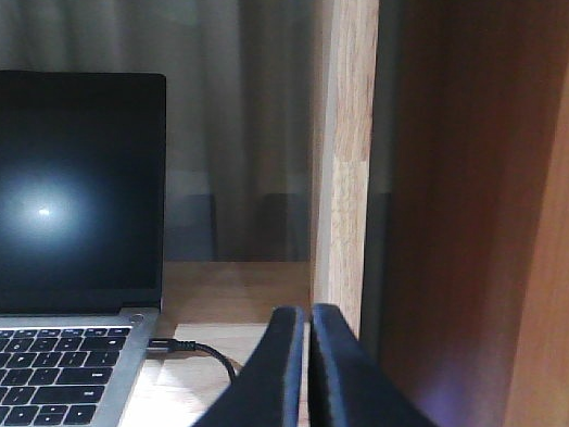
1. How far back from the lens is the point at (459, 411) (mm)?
460
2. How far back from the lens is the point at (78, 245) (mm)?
491
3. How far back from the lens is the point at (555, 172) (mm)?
326
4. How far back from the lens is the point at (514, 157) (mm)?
382
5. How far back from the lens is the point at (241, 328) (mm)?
476
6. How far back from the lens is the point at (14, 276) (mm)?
488
